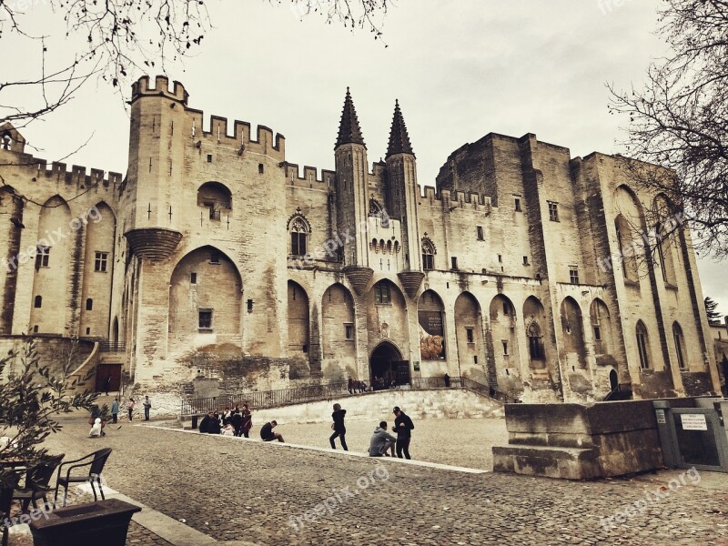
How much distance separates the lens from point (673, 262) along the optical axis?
49.2m

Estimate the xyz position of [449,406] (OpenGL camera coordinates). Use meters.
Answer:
(4.82, -7.47, -29.09)

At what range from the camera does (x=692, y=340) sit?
46.9 metres

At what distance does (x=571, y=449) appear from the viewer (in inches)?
313

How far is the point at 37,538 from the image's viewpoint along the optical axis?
3797 mm

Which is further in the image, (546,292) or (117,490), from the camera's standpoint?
(546,292)

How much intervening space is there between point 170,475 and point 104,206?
2838 cm

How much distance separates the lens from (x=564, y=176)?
45.7m

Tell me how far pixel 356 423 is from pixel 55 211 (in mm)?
22785

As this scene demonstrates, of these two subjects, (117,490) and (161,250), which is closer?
(117,490)

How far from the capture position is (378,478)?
845 centimetres

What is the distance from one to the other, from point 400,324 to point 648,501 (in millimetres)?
27879

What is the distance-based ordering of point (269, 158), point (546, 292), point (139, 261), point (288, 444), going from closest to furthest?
point (288, 444), point (139, 261), point (269, 158), point (546, 292)

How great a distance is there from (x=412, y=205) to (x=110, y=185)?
64.2 ft

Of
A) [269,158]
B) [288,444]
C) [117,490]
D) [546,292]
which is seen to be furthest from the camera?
[546,292]

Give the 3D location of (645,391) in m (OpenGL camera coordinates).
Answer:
(22.50, -9.49, -41.47)

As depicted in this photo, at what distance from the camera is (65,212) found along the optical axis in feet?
104

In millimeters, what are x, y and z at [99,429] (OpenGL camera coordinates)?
(-8139, -4805, -15984)

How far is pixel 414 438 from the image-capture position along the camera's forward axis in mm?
18062

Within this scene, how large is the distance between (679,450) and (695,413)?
78 centimetres

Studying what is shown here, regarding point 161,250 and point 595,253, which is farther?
point 595,253

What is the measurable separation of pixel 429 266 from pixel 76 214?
23.5 metres

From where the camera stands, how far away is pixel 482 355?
3659 centimetres
